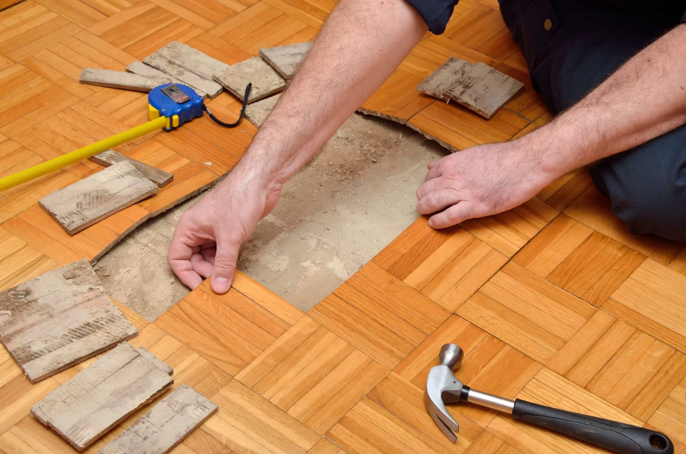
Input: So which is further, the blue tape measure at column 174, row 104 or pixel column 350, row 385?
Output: The farther one is the blue tape measure at column 174, row 104.
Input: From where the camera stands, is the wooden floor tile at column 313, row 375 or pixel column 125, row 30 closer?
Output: The wooden floor tile at column 313, row 375 is nearer the lens.
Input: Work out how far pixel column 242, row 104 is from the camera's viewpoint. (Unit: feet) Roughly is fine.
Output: 5 ft from the camera.
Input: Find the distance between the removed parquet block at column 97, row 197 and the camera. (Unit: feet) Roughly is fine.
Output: Its depth is about 4 ft.
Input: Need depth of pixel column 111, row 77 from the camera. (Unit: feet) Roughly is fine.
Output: It's roughly 5 ft from the lens.
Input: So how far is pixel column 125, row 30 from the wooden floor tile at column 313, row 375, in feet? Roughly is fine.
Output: They're about 2 ft apart.
